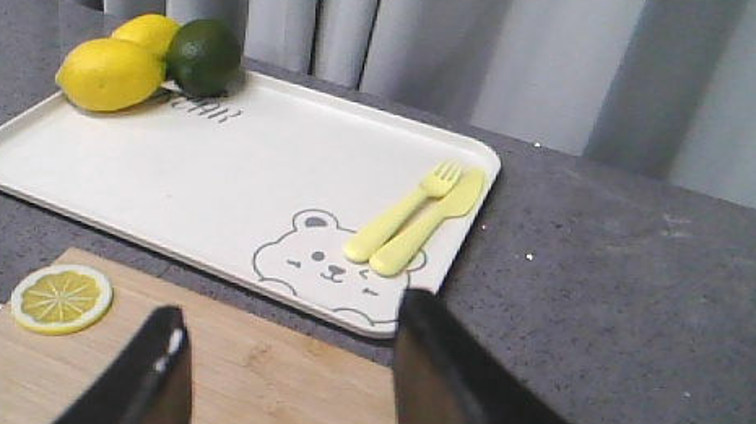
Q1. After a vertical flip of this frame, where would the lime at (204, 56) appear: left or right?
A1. Left.

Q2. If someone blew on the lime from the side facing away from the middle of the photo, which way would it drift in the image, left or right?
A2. Right.

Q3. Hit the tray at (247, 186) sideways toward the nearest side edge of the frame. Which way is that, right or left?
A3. Left.

